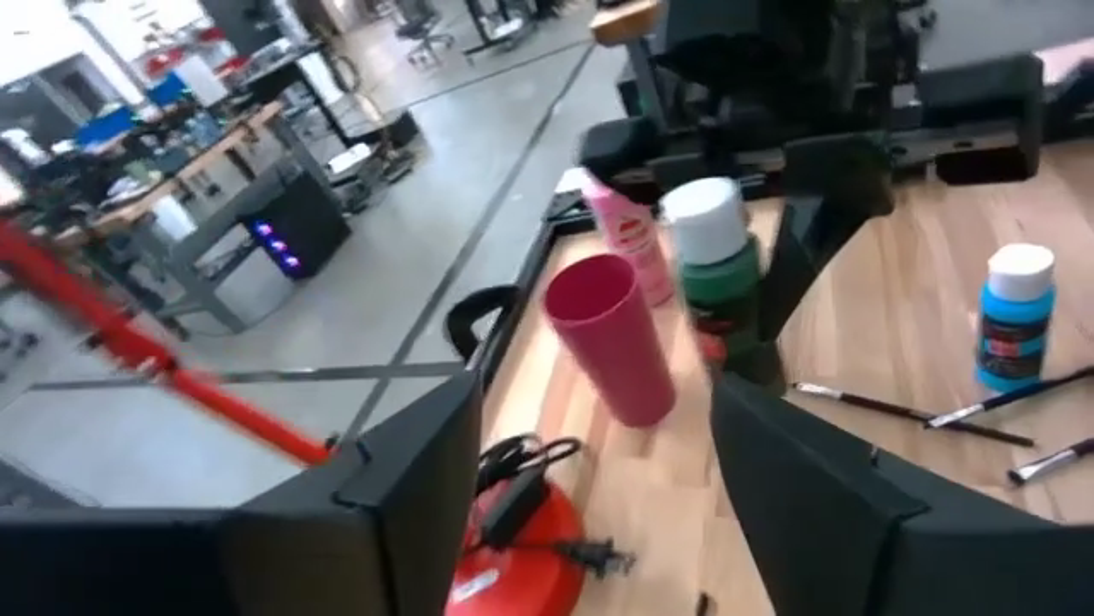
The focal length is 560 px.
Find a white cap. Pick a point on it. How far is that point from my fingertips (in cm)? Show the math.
Where the fingertips would meet: at (602, 409), depth ≈ 11.0 cm
White cap: at (1019, 264), depth ≈ 30.4 cm
Forward = object depth − fingertip depth = 30.4 − 11.0 = 19.4 cm
Right of the fingertips ≈ 25.0 cm
Down from the fingertips ≈ -4.6 cm
Straight-line distance = √(forward² + right² + down²) = √(19.4² + 25.0² + (-4.6)²) = 32.0 cm
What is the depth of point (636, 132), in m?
0.270
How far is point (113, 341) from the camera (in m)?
0.327
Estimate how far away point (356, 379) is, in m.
2.313
